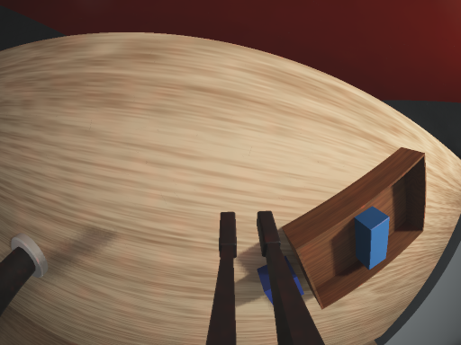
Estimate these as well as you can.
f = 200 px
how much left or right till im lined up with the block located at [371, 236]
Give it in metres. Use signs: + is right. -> 0.181
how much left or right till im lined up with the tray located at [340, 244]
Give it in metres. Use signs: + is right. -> 0.158
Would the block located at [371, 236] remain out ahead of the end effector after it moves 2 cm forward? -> Yes
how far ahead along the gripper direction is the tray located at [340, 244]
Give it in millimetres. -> 91
